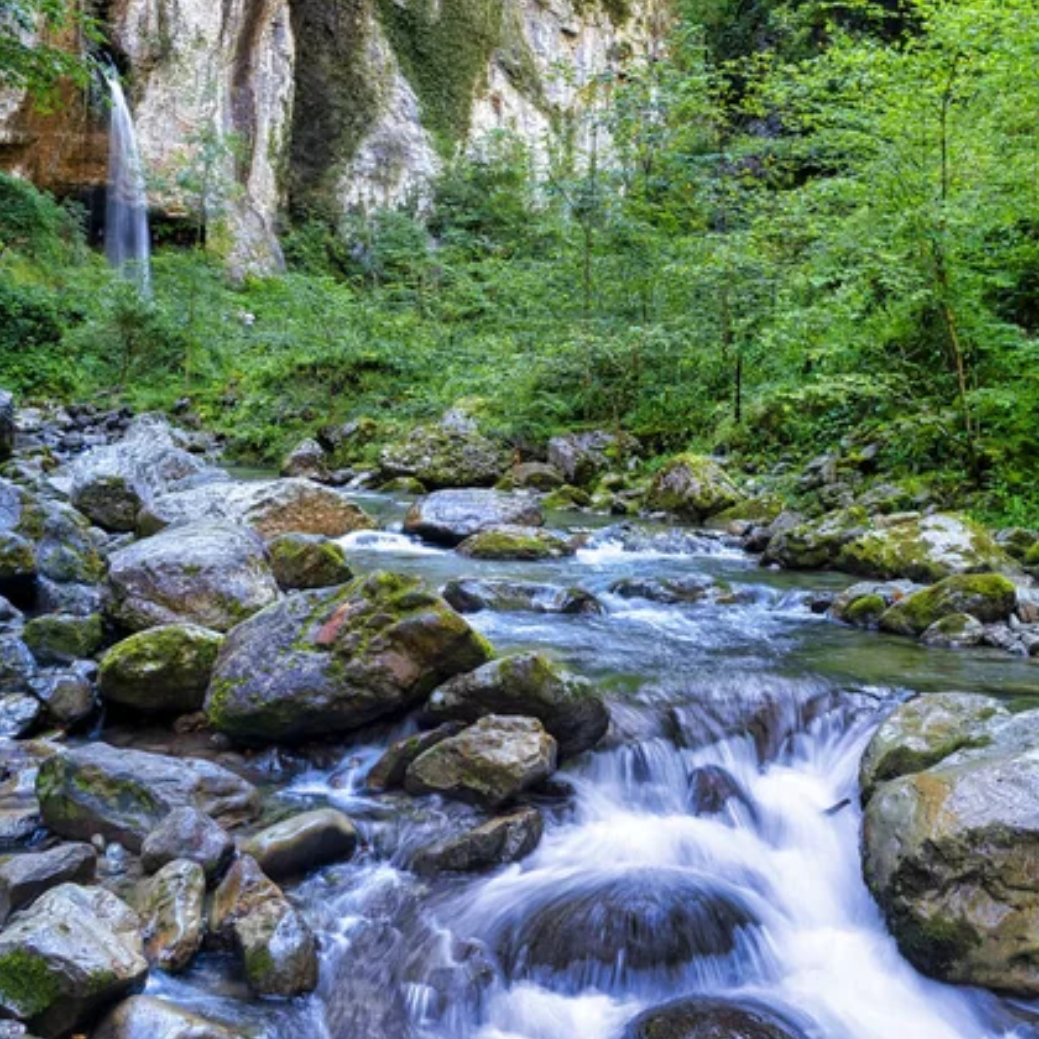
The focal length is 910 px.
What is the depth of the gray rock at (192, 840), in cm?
307.8
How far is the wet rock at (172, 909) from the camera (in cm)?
281.6
